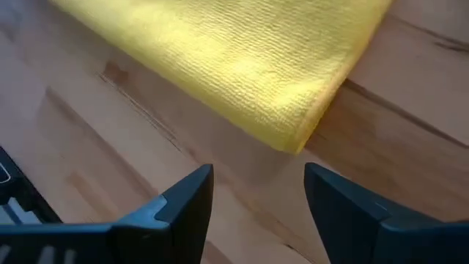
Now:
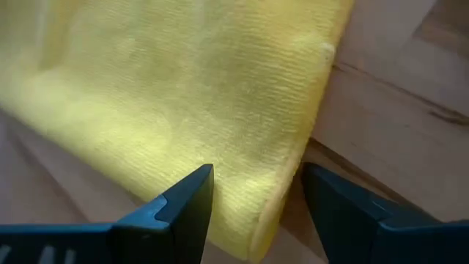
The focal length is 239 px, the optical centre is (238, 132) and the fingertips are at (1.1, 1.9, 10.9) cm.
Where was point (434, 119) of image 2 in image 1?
[437, 48]
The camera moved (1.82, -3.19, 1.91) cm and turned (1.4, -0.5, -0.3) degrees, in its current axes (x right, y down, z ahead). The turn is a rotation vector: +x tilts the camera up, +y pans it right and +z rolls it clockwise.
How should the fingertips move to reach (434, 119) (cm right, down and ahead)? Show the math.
Same point in image 1: (437, 48)
Lens distortion: small
With the camera's turn undone = (437, 48) rotated by (-1.4, 0.5, 0.3) degrees = (439, 55)
Disparity in y = 55 − 119 = -64 px
Pixels from centre = 55 − 132 = -77 px
Depth = (focal length × move down − pixels from centre × move ahead) ÷ disparity = (239 × (-3.19) − (-77) × 1.91) ÷ (-64) = (-762.41 − (-147.07)) ÷ (-64) = -615.34 ÷ (-64) = 9.6 cm
Right of the camera = (x − centre x) × depth ÷ focal length = (434 − 238) × 9.6 ÷ 239 = 7.9 cm
Down from the camera = (y − centre y) × depth ÷ focal length = (119 − 132) × 9.6 ÷ 239 = -0.5 cm
Offset = (right, down, depth) − fingertips = (7.9, -0.5, 9.6) − (1.1, 1.9, 10.9) = (6.8, -2.4, -1.3) cm
Between the fingers? no
